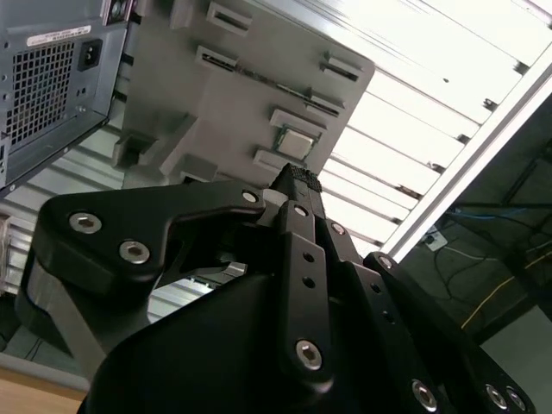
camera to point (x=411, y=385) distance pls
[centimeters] In this image, the depth of point (x=411, y=385) is roughly 6.9 centimeters.
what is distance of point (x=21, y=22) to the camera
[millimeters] The camera is separated from point (x=21, y=22) by 181 millimeters.
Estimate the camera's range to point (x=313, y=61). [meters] The camera is separated from point (x=313, y=61) by 0.321 meters.
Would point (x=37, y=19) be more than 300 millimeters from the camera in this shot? No
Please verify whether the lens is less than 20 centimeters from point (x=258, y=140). No
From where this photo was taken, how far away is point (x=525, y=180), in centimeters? The camera sees point (x=525, y=180) at a depth of 128.1 centimeters.
